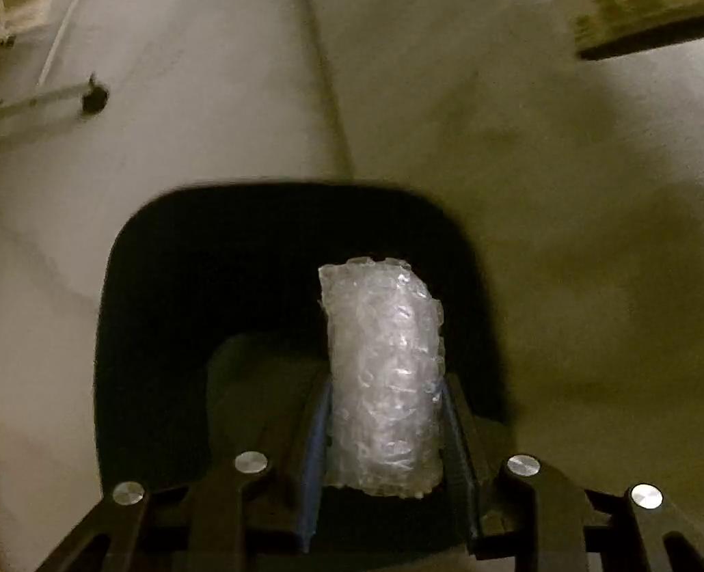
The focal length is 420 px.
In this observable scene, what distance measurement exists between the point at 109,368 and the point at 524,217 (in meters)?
0.233

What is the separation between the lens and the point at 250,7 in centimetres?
68.8

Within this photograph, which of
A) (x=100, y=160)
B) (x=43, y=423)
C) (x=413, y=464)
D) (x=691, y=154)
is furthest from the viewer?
(x=100, y=160)

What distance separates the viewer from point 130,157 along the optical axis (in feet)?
1.745

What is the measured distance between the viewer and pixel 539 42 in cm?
18.7

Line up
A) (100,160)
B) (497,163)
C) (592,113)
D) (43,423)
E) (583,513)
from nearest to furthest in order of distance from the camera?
(583,513)
(592,113)
(497,163)
(43,423)
(100,160)

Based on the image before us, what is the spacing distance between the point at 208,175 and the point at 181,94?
17.5 centimetres

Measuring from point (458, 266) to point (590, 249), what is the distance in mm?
86

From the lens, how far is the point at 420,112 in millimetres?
303

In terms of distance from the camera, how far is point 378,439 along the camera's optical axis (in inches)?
4.10

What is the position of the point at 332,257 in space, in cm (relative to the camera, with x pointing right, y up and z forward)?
(-1.1, 1.7, 24.7)

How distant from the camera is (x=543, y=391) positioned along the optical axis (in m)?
0.200

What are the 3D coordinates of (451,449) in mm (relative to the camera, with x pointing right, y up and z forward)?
(23, -39, 92)

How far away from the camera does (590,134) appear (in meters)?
0.168

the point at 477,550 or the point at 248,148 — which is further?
the point at 248,148

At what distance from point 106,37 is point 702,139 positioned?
895 millimetres

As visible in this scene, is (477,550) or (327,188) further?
(327,188)

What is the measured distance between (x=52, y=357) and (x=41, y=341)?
27mm

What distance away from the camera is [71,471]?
15.14 inches

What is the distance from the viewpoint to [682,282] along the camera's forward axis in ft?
0.438

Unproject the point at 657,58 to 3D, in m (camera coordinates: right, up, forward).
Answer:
(0.152, 0.116, 0.147)

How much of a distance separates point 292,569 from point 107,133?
625 millimetres

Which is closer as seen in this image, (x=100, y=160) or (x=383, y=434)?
(x=383, y=434)
